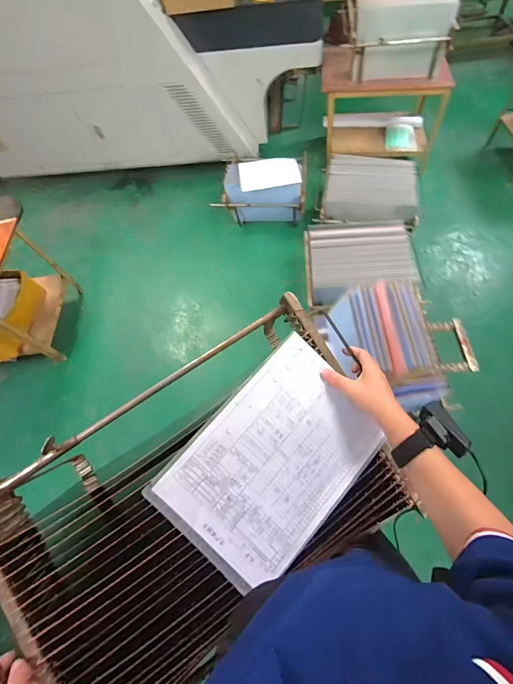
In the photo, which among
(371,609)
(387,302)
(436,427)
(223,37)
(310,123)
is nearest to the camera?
(371,609)

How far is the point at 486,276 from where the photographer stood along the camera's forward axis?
4.936 feet

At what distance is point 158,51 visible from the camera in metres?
1.492

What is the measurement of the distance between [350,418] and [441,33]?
1.747 meters

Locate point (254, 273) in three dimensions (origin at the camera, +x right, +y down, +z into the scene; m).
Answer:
(-0.006, -0.422, 1.941)

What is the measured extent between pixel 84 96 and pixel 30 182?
2.526 feet

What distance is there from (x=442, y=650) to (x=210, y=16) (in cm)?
215.6

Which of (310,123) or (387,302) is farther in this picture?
(310,123)

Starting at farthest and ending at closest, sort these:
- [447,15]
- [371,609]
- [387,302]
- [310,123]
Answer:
1. [310,123]
2. [447,15]
3. [387,302]
4. [371,609]

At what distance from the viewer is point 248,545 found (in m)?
0.505

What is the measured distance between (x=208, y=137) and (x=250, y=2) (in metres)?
0.640

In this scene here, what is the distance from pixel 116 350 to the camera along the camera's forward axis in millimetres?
1670

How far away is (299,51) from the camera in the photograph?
1.554 m

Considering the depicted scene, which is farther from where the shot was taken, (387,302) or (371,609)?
(387,302)

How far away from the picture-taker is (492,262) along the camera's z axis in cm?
152.4

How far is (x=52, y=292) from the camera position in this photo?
157.7 centimetres

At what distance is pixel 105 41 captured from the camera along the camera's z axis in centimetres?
148.1

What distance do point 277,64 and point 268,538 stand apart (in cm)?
206.9

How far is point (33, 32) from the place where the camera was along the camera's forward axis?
1459 millimetres

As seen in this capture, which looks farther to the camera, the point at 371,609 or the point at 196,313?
the point at 196,313

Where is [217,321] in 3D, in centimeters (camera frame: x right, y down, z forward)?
(-18.2, -11.5, 165.7)

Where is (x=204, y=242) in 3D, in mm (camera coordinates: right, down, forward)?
(-285, -572, 1840)

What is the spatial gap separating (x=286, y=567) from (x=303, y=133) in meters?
2.226
